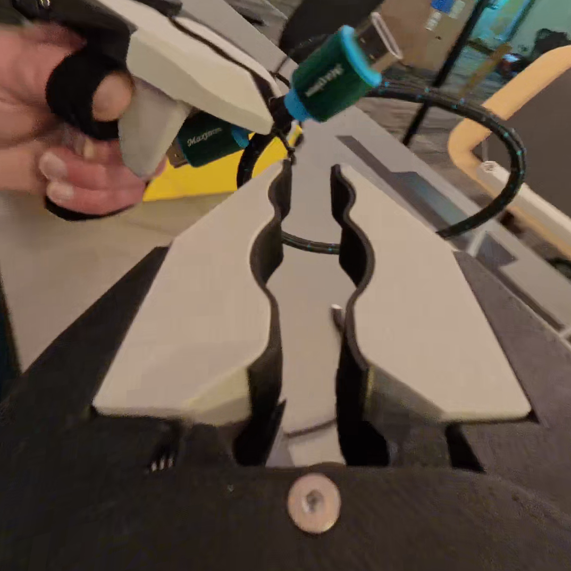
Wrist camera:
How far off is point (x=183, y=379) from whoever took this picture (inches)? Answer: 2.8
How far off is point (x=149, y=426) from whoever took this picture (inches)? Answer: 2.6
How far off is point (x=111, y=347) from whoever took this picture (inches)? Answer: 3.0
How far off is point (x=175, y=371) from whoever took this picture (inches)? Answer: 2.9
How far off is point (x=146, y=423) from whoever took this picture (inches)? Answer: 2.7
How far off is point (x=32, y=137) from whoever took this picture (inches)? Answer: 8.2
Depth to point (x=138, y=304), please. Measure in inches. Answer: 3.3
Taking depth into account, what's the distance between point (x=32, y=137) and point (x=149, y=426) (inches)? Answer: 7.9
